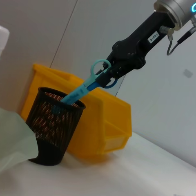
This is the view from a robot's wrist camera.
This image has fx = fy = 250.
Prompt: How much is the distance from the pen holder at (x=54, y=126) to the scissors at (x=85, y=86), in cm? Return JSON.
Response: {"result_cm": 8.0}

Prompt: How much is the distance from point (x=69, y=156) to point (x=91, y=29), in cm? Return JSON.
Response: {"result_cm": 33.2}

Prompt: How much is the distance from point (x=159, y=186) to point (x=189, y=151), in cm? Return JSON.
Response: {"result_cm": 35.7}

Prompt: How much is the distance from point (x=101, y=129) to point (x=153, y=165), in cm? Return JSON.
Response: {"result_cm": 24.8}

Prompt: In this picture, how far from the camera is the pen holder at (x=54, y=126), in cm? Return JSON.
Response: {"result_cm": 38.7}

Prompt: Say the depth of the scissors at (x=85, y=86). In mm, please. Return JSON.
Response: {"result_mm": 399}

